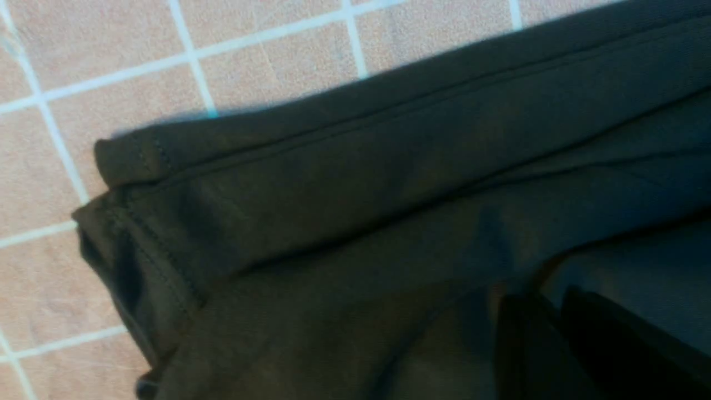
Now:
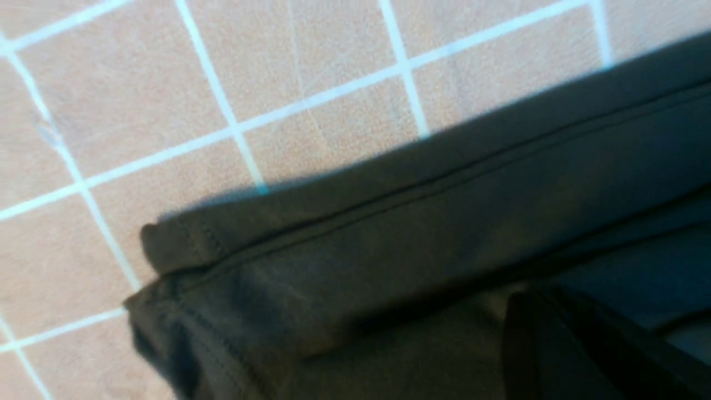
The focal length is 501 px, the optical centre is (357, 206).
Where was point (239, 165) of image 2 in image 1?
[192, 90]
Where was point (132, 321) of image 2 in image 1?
[80, 230]
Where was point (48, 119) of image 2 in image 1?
[12, 30]
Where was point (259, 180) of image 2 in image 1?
[210, 106]
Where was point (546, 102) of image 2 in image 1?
[465, 55]
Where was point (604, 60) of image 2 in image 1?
[514, 24]
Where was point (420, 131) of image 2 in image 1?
[359, 72]
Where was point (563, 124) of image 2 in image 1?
[478, 75]
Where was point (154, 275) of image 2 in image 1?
[104, 189]
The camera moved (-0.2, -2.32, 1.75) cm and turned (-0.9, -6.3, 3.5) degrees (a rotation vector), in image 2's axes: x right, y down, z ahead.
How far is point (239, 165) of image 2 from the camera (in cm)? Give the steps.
Same point in image 1: (192, 90)
Lens distortion: small
With the camera's turn undone = (192, 90) rotated by (0.9, 6.3, -3.5) degrees = (244, 94)
Shift in y = 94 - 165 = -71 px
Pixels from centre = 94 - 206 = -112 px
Depth = (focal length * move down - pixels from centre * move ahead) / shift = (501 * (-2.32) - (-112) * 1.75) / (-71) = (-1162.32 - (-196)) / (-71) = -966.32 / (-71) = 13.6 cm
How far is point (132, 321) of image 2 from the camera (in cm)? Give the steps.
Same point in image 1: (80, 230)
Lens distortion: small
With the camera's turn undone = (80, 230) rotated by (0.9, 6.3, -3.5) degrees = (150, 235)
Shift in y = 235 - 321 = -86 px
Pixels from centre = 235 - 206 = 29 px
Depth = (focal length * move down - pixels from centre * move ahead) / shift = (501 * (-2.32) - 29 * 1.75) / (-86) = (-1162.32 - 50.75) / (-86) = -1213.07 / (-86) = 14.1 cm
